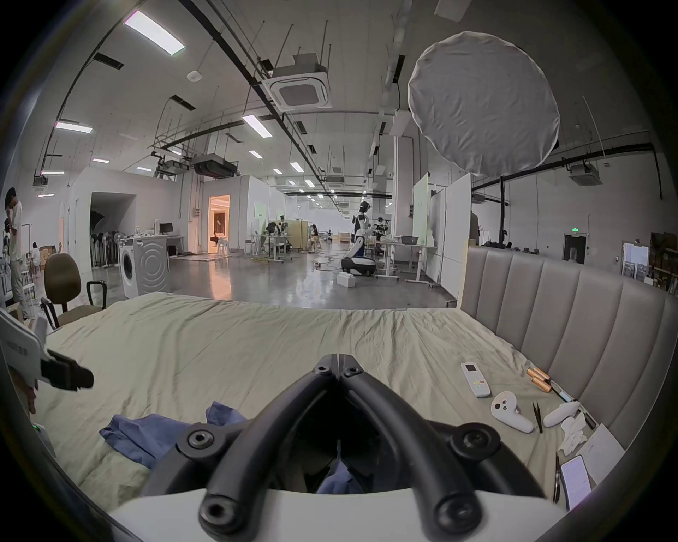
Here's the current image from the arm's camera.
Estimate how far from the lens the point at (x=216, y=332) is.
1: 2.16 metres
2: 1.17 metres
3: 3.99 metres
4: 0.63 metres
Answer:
4
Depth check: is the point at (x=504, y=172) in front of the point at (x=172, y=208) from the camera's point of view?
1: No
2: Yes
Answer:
2
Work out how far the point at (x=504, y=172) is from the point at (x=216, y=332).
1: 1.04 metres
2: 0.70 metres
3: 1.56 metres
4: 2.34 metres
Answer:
3
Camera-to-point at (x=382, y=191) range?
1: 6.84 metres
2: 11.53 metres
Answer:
1
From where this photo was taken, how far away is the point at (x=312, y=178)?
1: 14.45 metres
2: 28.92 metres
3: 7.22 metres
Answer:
3
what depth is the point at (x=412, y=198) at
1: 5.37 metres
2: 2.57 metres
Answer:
1
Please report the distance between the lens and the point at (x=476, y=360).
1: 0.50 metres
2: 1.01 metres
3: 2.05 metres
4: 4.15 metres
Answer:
1
